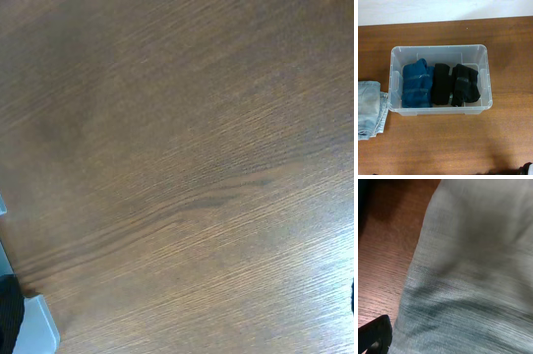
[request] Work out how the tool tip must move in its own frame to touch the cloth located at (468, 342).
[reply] Right 0.001 m, down 0.017 m, back 0.000 m
